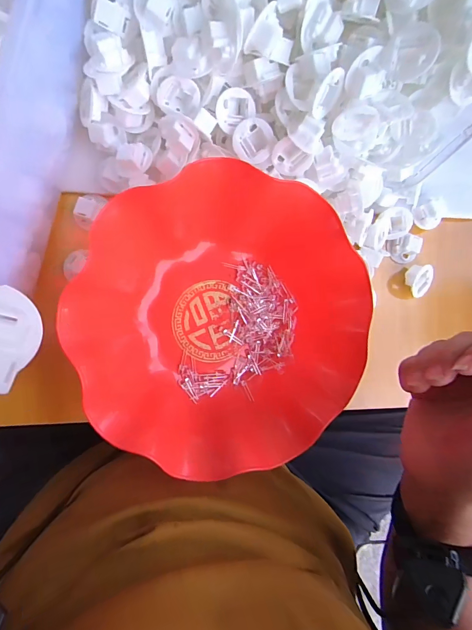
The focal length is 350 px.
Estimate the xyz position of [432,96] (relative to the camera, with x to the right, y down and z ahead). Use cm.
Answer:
(14.5, -16.1, 26.7)

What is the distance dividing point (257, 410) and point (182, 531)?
0.355ft

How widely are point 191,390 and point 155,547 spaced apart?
12.0 cm

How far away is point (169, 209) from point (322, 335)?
16.4cm

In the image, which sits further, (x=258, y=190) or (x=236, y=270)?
(x=236, y=270)

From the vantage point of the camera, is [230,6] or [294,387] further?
[294,387]

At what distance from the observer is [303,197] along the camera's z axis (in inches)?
10.36

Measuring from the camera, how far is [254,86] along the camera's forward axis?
0.277 metres

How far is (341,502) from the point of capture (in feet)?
1.296

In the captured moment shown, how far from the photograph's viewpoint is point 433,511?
9.59 inches

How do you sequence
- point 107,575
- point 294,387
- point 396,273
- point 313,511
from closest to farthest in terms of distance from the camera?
point 107,575 < point 294,387 < point 313,511 < point 396,273

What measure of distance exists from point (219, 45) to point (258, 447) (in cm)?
29.4

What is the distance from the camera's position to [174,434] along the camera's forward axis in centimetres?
27.6

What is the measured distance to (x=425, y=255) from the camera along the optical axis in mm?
374

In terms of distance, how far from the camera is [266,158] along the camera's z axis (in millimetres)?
290

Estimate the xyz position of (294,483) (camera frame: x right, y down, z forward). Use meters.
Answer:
(0.058, 0.168, 0.347)

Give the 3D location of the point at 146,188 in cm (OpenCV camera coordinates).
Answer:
(-6.0, -8.4, 23.3)

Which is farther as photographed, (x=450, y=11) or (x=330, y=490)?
(x=330, y=490)

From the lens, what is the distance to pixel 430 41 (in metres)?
0.237

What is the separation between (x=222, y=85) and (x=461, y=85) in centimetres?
17.1

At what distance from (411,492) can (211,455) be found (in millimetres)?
150

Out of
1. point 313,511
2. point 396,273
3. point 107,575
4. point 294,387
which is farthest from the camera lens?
point 396,273

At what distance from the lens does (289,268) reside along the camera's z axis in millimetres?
311
